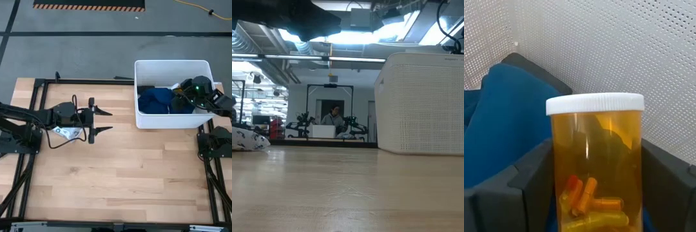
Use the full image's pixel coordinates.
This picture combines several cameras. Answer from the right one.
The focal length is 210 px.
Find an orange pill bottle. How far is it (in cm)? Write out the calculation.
Location: (595, 160)
Endpoints: (554, 162), (640, 162)
Size in pixels = 640 - 554 = 86 px
Real size ≈ 3.7 cm
Distance = focal length · real size / size in pixels = 210 · 3.7 / 86 = 9.0 cm
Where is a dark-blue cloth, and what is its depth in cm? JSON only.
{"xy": [491, 129], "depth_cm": 14.5}
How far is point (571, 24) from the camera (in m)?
0.221
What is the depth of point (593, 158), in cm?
8.3
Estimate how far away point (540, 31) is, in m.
0.253
